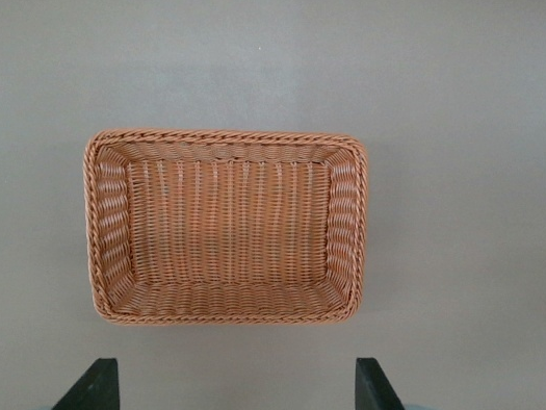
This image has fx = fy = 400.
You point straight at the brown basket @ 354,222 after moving 13 cm to the right and 2 cm up.
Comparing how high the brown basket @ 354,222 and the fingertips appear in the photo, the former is higher.
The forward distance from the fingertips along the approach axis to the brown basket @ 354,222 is 35 cm.
